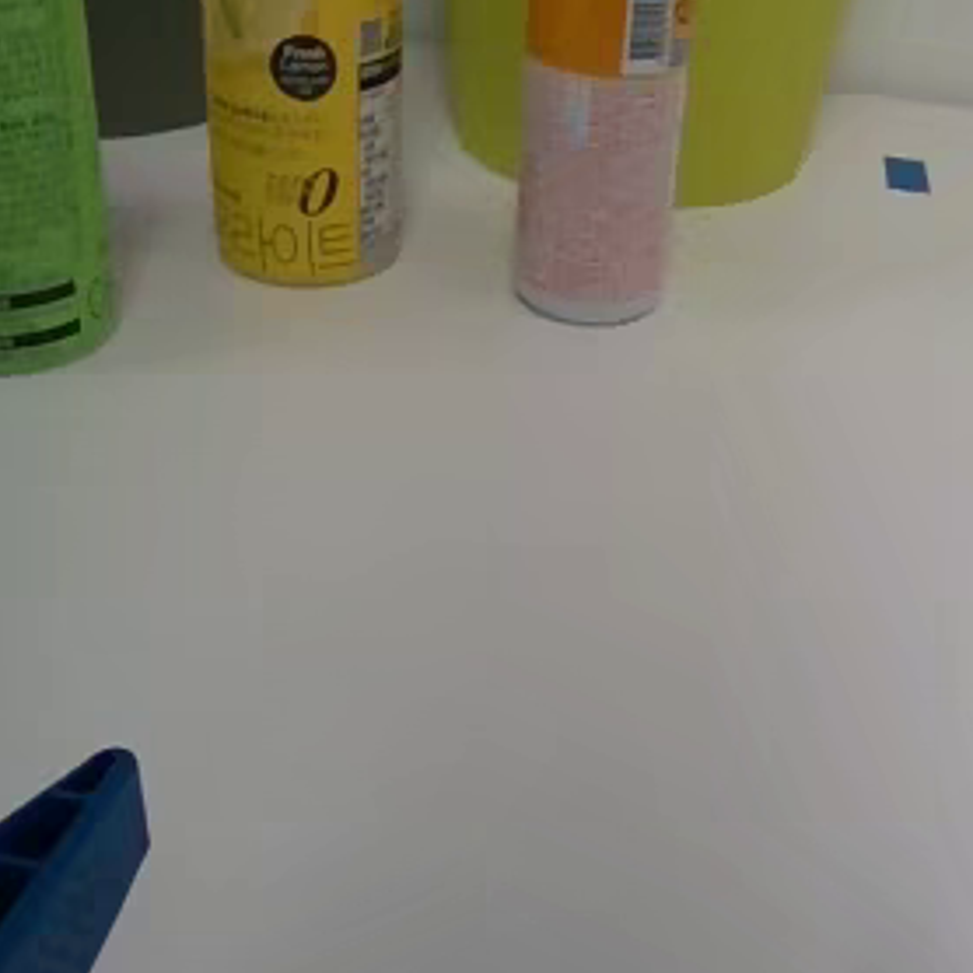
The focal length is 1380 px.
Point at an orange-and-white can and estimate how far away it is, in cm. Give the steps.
Position in the image: (603, 103)
Edge pixels: (524, 102), (685, 111)
Size in the image = sqrt((685 - 524)^2 + (111 - 102)^2) = 161 px
Physical size ≈ 5.1 cm
Distance = focal length * physical size / size in the image = 1380 * 5.1 / 161 = 43.7 cm
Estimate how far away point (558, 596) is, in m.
0.351
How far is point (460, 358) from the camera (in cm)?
44.3
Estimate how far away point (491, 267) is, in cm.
50.1
